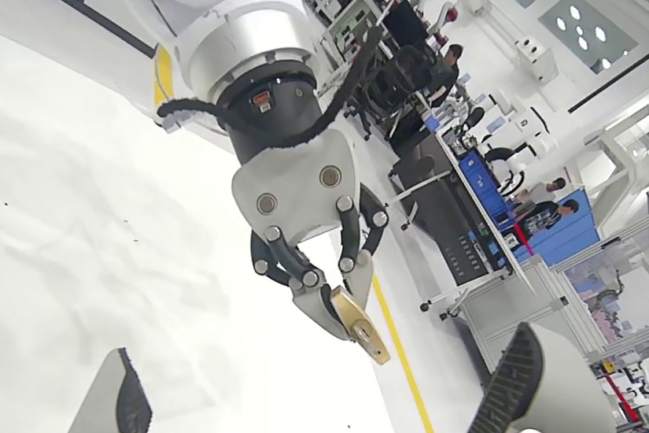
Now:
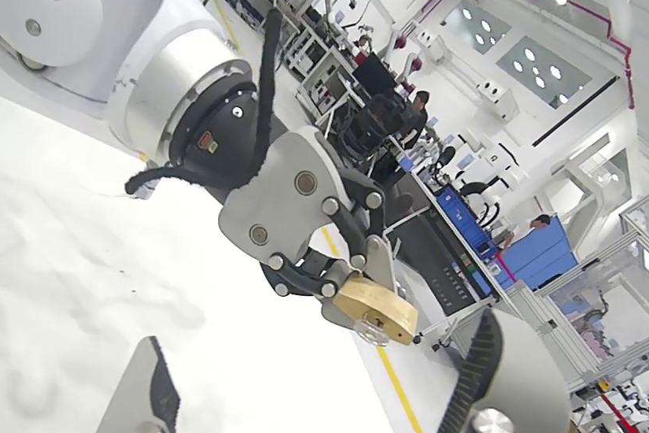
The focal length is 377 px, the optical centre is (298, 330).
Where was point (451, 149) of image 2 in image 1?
[480, 110]
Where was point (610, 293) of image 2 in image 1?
[629, 273]
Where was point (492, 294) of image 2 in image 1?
[505, 267]
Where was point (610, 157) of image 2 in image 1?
[647, 131]
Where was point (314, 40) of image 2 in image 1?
out of view
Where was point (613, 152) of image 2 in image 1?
out of view
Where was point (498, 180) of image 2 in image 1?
[526, 147]
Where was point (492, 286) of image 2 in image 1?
[507, 258]
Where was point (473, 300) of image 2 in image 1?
[485, 271]
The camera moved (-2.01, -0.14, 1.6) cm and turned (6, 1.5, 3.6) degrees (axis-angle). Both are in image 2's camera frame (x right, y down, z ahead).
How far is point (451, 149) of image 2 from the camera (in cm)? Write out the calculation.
Match in image 1: (480, 110)
Lens distortion: too large to triangulate
Depth ≈ 419.0 cm
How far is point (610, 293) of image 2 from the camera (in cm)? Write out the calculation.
Match in image 1: (629, 273)
Lens distortion: too large to triangulate
Depth ≈ 278.1 cm
